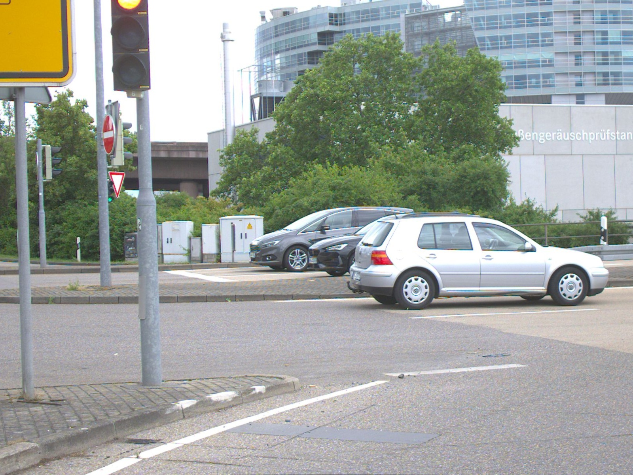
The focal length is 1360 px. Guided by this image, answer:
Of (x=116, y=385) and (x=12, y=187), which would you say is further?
(x=12, y=187)

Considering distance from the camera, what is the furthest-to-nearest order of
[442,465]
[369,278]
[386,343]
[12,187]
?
[12,187] → [369,278] → [386,343] → [442,465]

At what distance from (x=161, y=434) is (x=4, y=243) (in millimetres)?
54378

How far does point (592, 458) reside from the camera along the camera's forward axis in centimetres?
829

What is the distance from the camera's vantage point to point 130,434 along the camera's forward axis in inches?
351

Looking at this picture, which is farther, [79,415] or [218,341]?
[218,341]

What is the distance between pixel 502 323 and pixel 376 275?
271 cm

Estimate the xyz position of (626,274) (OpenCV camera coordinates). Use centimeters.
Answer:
(647, 78, 2826)

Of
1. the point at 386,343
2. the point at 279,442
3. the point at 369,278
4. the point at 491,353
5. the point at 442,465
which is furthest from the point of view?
the point at 369,278

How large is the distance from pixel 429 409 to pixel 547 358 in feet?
13.0

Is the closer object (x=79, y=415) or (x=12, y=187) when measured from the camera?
(x=79, y=415)

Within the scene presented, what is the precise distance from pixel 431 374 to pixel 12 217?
5331 cm

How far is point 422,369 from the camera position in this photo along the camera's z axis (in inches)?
533

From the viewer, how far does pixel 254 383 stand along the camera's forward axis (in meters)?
11.8

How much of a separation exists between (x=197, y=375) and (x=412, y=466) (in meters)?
5.37

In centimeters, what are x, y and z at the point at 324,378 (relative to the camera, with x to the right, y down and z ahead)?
(7, 134, 1291)

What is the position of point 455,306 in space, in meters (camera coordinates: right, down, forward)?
(2.22, 1.10, 21.70)

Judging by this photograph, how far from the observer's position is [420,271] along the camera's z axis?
68.0 ft

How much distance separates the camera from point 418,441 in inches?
353

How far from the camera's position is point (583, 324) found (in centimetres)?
1836

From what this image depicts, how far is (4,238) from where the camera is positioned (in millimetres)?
62065

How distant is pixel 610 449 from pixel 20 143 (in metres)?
57.1

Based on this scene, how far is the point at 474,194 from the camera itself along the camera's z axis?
5348 centimetres
